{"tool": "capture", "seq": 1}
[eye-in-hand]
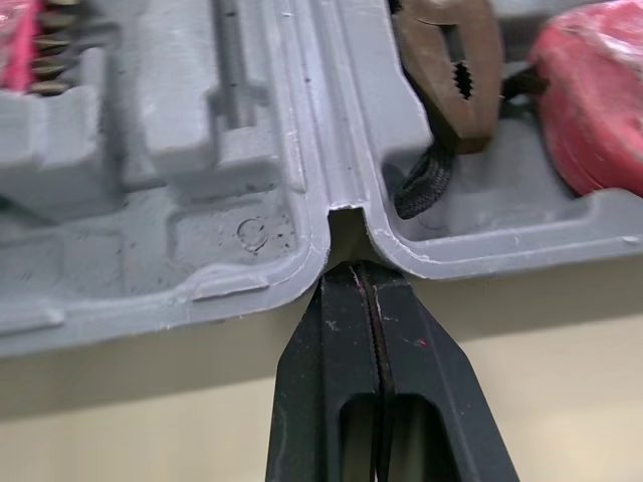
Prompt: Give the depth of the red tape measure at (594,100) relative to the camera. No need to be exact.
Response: ~9 cm

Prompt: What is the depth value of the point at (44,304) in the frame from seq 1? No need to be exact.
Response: ~8 cm

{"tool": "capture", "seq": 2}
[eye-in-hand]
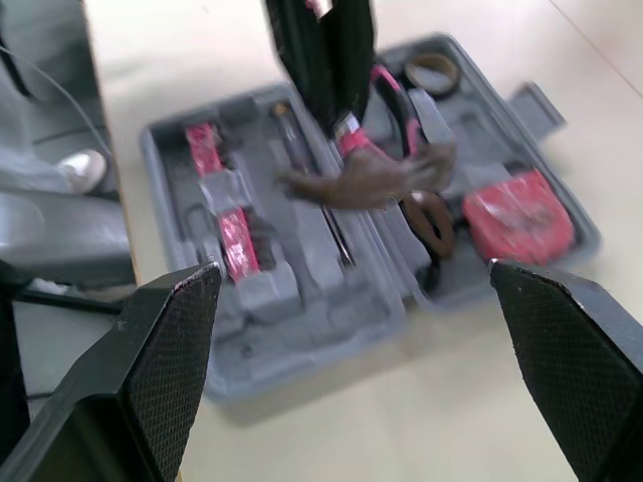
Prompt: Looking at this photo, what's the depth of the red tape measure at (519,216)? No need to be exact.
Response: ~24 cm

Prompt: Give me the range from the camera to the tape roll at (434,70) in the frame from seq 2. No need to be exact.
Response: ~30 cm

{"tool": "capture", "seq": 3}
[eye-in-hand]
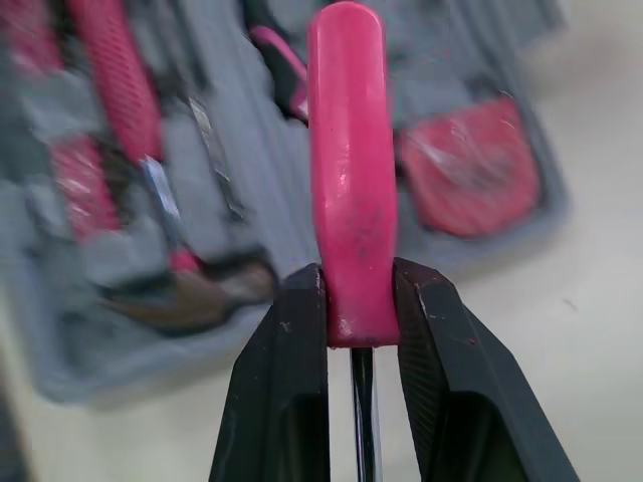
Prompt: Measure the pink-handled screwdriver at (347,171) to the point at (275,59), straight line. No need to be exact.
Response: ~12 cm

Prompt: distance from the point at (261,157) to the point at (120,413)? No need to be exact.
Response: ~13 cm

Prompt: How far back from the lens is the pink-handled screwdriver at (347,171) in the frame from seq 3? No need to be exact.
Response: ~9 cm

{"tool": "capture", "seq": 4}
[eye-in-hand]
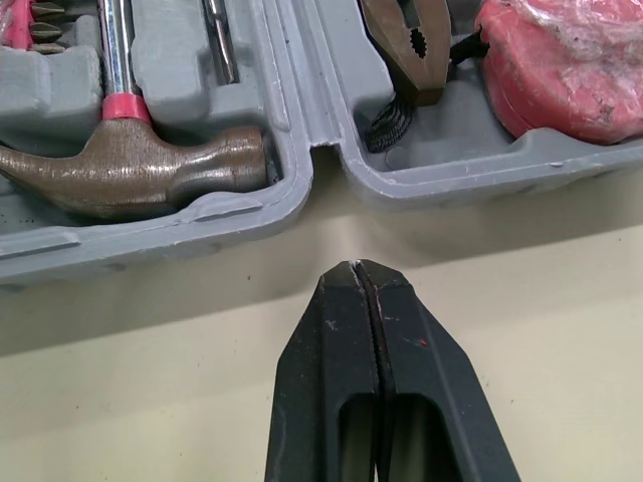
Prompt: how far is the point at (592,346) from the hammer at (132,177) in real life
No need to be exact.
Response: ~13 cm

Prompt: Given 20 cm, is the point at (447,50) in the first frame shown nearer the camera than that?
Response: Yes

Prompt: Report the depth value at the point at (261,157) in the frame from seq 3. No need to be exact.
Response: ~18 cm

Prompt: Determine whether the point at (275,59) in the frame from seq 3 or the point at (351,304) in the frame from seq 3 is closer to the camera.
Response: The point at (351,304) in the frame from seq 3

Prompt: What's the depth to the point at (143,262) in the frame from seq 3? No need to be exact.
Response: ~17 cm

